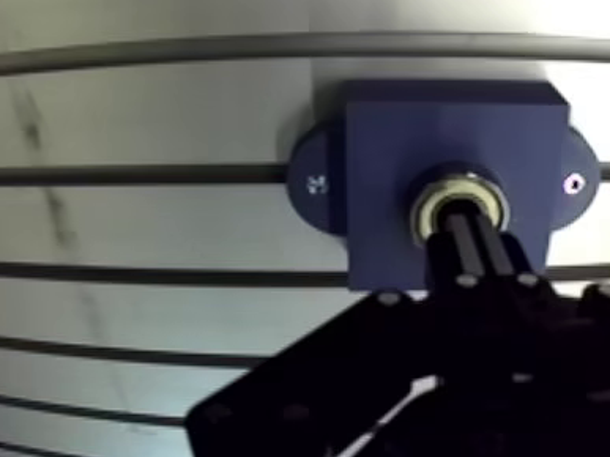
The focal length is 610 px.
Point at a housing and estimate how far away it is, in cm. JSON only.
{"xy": [399, 139], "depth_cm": 19.7}
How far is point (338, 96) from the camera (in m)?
0.215
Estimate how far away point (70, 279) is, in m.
0.256
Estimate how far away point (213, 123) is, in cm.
22.0
